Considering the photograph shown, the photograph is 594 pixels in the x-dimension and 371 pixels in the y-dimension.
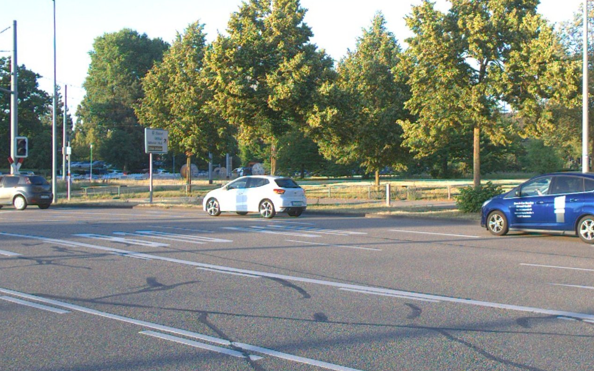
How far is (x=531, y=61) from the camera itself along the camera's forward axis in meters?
24.5

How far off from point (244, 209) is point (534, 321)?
19.3 metres

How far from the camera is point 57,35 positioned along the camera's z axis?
37.4 m

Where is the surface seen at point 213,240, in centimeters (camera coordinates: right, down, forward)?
(-187, 118, 1711)

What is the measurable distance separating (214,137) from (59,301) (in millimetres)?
38712

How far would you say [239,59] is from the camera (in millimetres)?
31747

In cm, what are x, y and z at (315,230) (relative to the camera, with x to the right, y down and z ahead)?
(49, 116, 2038)

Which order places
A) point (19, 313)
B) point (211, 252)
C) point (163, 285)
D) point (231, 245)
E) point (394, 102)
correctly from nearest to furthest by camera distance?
point (19, 313), point (163, 285), point (211, 252), point (231, 245), point (394, 102)

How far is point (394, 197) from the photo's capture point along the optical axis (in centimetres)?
3709

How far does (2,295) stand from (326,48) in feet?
83.3

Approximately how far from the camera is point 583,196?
17426 millimetres

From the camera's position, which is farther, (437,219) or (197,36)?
(197,36)

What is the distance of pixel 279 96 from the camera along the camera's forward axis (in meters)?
31.3

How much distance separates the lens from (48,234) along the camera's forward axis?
18.8 m

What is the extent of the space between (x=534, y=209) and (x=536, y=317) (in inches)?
427

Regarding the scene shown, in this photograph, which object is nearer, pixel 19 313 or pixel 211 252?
pixel 19 313

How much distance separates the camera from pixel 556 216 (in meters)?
18.0

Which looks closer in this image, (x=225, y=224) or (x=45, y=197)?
(x=225, y=224)

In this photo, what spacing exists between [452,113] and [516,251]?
13.5 m

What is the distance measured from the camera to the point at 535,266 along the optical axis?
12482mm

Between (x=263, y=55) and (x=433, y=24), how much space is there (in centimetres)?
1056

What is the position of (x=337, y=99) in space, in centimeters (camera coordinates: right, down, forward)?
(176, -355, 3254)

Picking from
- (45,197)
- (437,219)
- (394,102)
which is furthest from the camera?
(394,102)
